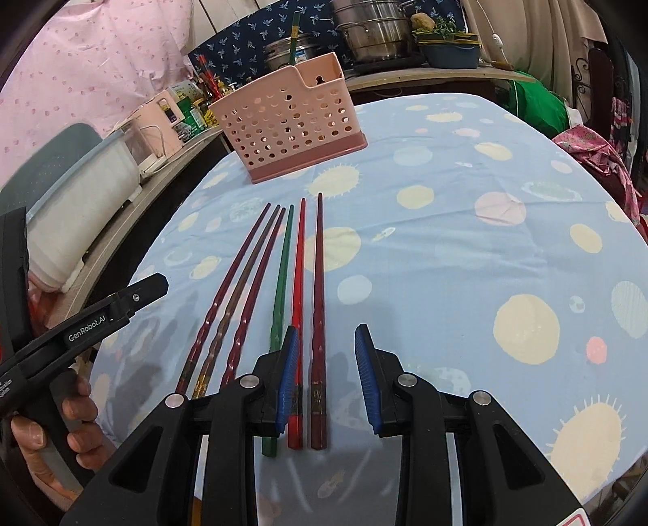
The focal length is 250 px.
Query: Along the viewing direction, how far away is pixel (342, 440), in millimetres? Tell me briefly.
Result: The z-distance from the camera to pixel (342, 440) is 111 millimetres.
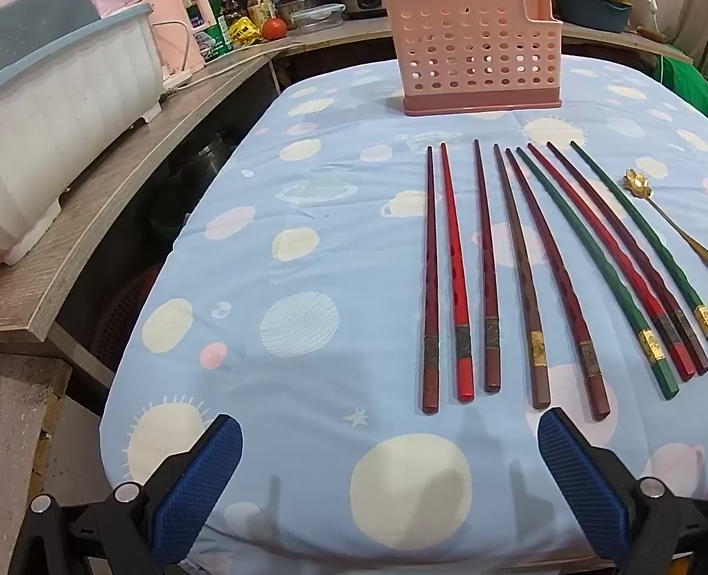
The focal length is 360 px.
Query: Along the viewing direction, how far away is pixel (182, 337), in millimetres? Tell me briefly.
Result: The z-distance from the camera to pixel (182, 337) is 223 millimetres.
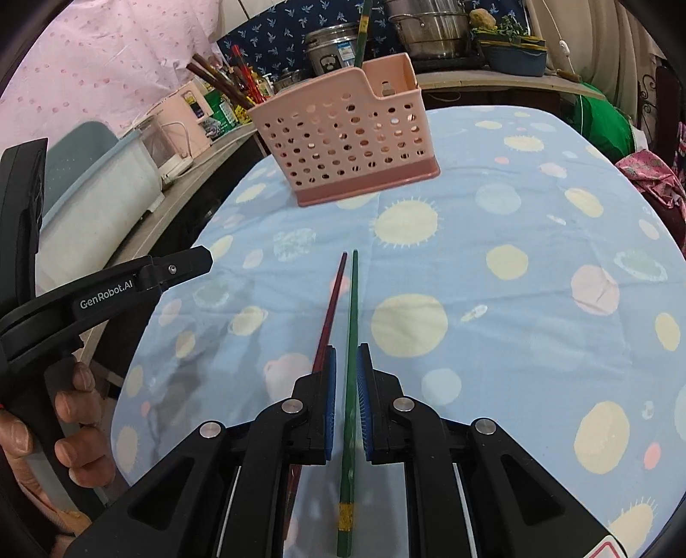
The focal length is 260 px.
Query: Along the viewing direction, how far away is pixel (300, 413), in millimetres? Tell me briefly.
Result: The z-distance from the camera to pixel (300, 413) is 74 millimetres.
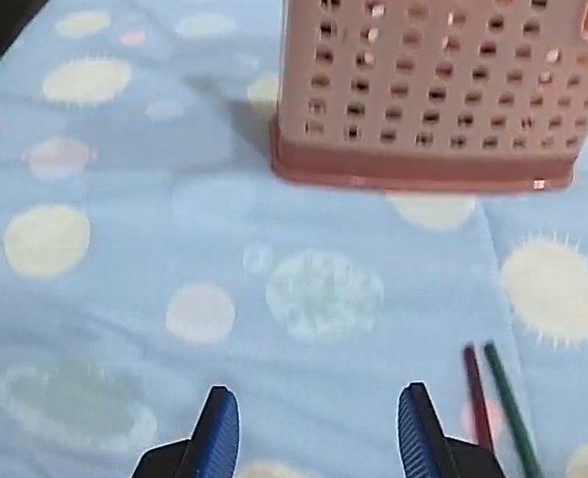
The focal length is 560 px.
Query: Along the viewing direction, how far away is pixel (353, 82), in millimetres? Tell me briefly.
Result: The z-distance from the camera to pixel (353, 82) is 259 millimetres.
